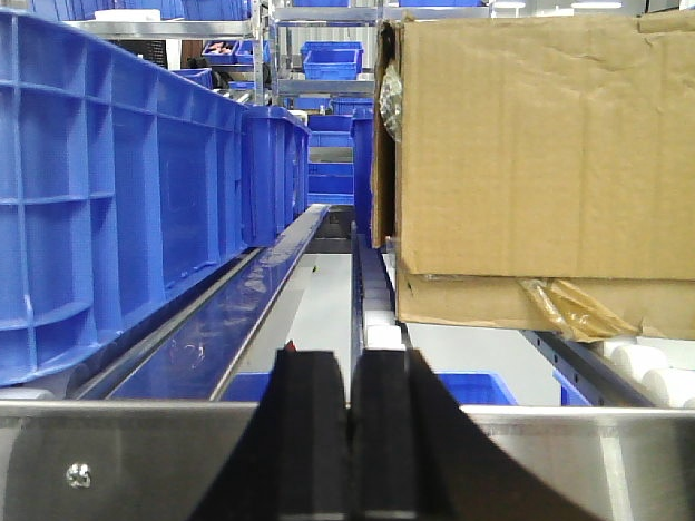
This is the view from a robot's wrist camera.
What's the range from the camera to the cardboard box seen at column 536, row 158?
32.9 centimetres.

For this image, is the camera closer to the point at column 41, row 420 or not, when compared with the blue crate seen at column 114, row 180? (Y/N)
Y.

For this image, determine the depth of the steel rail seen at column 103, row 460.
21.6 centimetres.

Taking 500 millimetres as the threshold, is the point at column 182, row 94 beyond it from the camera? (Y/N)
N.

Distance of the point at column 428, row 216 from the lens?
34.2 centimetres.

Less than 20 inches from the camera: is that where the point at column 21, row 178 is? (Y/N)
Y.

